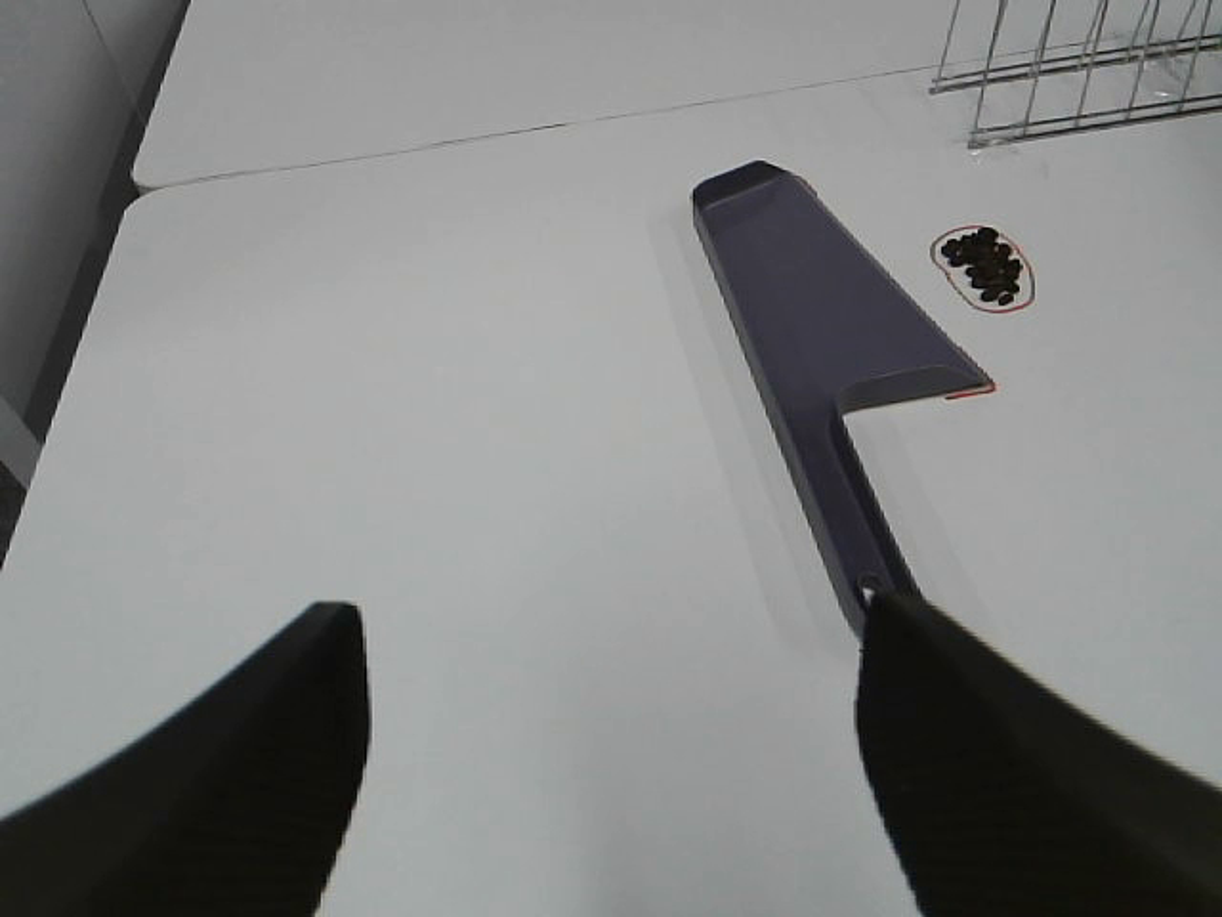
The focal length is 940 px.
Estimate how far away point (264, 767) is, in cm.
8.9
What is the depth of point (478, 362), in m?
0.510
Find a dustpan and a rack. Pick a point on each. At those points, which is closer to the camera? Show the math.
Dustpan: pixel (821, 304), depth ≈ 51.7 cm
Rack: pixel (1089, 77), depth ≈ 62.6 cm
Comparison: 51.7 < 62.6
Answer: dustpan
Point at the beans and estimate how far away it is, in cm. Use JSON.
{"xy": [984, 268], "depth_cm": 52.1}
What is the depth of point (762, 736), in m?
0.360
